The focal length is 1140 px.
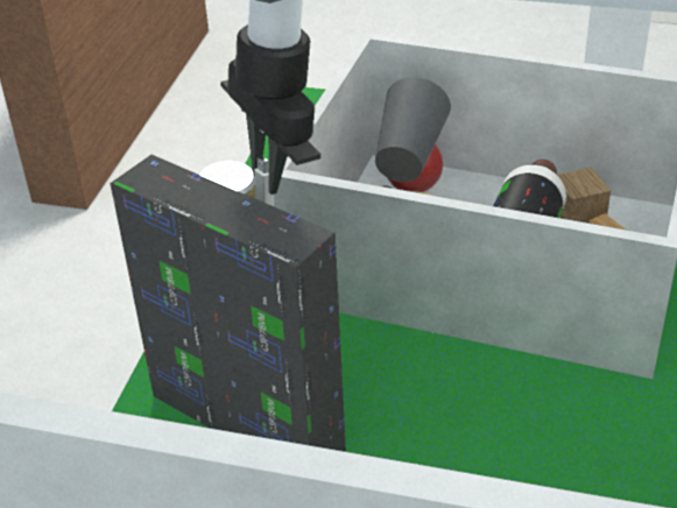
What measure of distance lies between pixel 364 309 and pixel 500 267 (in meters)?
0.172

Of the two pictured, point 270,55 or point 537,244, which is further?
point 537,244

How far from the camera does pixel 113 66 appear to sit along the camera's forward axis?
2748mm

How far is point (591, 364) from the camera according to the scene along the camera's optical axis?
115.8cm

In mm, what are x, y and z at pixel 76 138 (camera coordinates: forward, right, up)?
(2603, -599, 265)

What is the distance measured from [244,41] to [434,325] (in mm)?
424

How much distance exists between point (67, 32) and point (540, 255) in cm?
167.7

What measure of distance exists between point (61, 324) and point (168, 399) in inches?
53.04

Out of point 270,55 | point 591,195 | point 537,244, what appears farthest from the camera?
point 591,195

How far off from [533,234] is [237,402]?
31.9 cm

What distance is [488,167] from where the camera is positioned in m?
1.405

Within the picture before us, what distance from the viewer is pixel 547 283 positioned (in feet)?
3.646

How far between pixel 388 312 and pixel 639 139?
36.5cm

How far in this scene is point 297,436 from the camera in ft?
3.342

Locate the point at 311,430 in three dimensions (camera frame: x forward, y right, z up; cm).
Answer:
(100.8, -2.4, -15.6)

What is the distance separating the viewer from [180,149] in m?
2.897

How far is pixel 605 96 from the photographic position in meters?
1.290

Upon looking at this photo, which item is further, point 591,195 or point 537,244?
point 591,195

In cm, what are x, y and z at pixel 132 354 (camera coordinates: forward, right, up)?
(233.4, -42.3, -20.7)

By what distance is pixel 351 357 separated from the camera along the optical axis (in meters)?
1.181

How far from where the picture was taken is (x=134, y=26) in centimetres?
283.6

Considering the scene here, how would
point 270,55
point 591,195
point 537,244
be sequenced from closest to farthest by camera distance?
point 270,55 < point 537,244 < point 591,195
